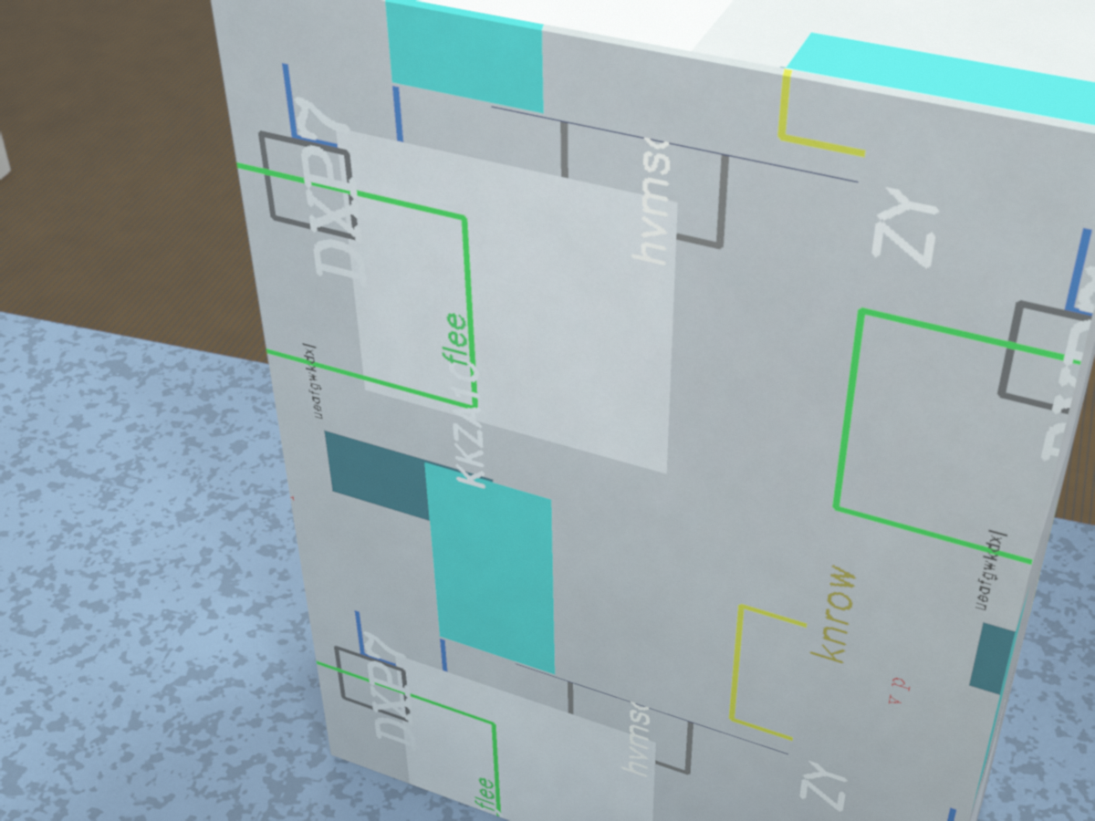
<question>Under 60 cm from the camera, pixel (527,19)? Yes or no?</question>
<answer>Yes</answer>
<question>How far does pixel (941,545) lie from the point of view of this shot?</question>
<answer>About 29.4 cm</answer>
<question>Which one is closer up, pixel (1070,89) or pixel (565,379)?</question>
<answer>Pixel (1070,89)</answer>
